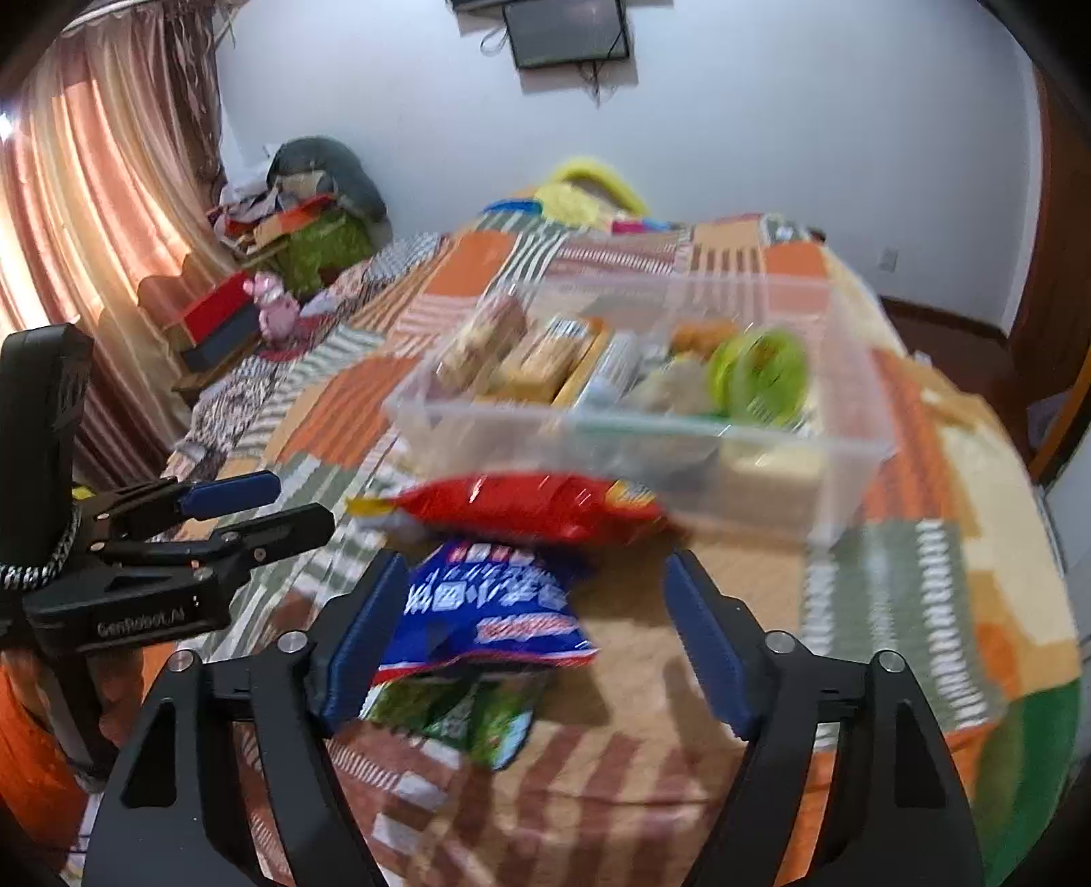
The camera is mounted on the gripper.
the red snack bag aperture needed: 0.023 m
